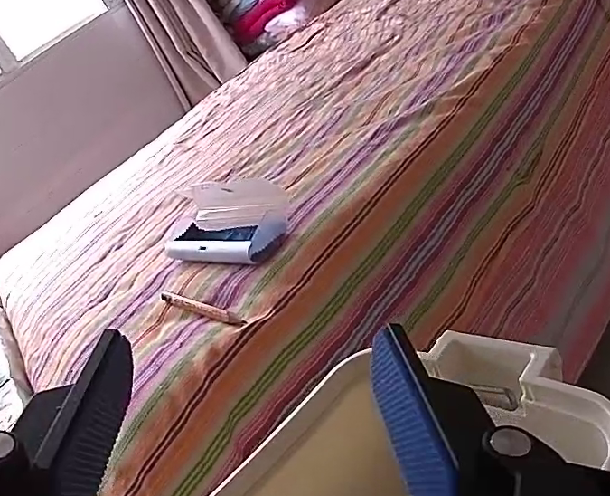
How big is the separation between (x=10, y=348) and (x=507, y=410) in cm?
73.7

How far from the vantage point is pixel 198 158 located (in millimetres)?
1005

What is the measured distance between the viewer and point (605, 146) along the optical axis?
2.131ft

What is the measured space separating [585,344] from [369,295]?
1.177ft

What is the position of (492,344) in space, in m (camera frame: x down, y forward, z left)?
(0.047, 0.255, -0.091)

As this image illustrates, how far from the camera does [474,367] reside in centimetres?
26.0

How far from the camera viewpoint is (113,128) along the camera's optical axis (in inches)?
110.29

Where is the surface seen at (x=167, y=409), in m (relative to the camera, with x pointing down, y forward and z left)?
(0.116, 0.377, 0.096)

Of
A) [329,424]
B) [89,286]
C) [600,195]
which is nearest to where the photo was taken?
[329,424]

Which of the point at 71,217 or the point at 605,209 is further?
the point at 71,217

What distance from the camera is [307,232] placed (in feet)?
1.558

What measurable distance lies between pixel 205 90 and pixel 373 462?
282.2cm

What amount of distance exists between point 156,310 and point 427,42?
57.1cm

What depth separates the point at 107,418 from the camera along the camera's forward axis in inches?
3.74

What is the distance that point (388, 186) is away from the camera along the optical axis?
1.586 ft

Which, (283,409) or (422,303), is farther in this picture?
(422,303)

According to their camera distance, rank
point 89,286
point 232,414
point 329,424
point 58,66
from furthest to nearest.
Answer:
point 58,66
point 89,286
point 232,414
point 329,424

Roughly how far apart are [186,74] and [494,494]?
119.33 inches

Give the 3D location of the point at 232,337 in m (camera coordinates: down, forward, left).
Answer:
(0.066, 0.403, 0.052)

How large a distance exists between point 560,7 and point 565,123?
19.0 cm

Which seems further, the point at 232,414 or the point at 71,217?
the point at 71,217

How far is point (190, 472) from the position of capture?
0.349m

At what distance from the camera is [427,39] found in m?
0.807
